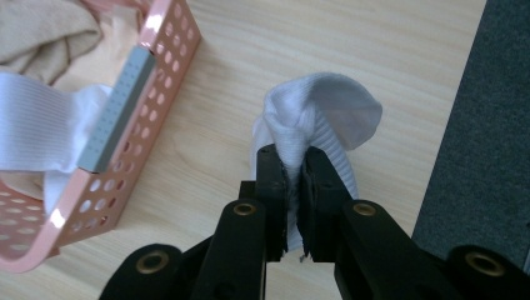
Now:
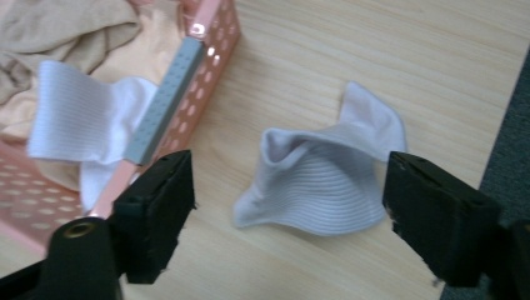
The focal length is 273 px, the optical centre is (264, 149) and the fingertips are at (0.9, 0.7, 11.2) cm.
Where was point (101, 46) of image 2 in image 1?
[63, 55]
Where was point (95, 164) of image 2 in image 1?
[59, 173]
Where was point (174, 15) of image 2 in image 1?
[133, 22]
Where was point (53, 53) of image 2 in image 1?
[13, 64]
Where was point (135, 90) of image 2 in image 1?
[98, 98]
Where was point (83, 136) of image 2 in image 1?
[44, 146]
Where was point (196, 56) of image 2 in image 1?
[145, 65]
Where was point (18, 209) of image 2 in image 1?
out of view
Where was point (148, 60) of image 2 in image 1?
[110, 67]
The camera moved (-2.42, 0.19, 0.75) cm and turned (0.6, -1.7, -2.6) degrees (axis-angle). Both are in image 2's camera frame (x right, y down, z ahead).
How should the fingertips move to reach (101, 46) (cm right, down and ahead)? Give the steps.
In image 1: (63, 55)
Lens distortion: small
Without the rotation = (63, 55) rotated by (-0.6, 1.7, 2.6) degrees = (80, 51)
Shift in x = 80 - 101 = -21 px
Pixels from centre = 80 - 264 = -184 px
Depth = (focal length × move right - pixels from centre × move ahead) / shift = (273 × (-2.42) - (-184) × 0.75) / (-21) = (-660.66 - (-138)) / (-21) = -522.66 / (-21) = 24.9 cm
Right of the camera ≈ -15.0 cm
Down from the camera ≈ -9.5 cm
From the fingertips = (right, down, depth) - fingertips = (-15.0, -9.5, 24.9) - (0.9, 0.7, 11.2) = (-15.9, -10.2, 13.7) cm
Between the fingers? no
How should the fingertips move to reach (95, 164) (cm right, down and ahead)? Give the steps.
In image 1: (59, 173)
Lens distortion: small
Without the rotation = (59, 173) rotated by (-0.6, 1.7, 2.6) degrees = (70, 166)
Shift in x = 70 - 95 = -25 px
Pixels from centre = 70 - 264 = -194 px
Depth = (focal length × move right - pixels from centre × move ahead) / shift = (273 × (-2.42) - (-194) × 0.75) / (-25) = (-660.66 - (-145.5)) / (-25) = -515.16 / (-25) = 20.6 cm
Right of the camera ≈ -12.9 cm
Down from the camera ≈ 1.1 cm
From the fingertips = (right, down, depth) - fingertips = (-12.9, 1.1, 20.6) - (0.9, 0.7, 11.2) = (-13.8, 0.4, 9.4) cm
Between the fingers? no
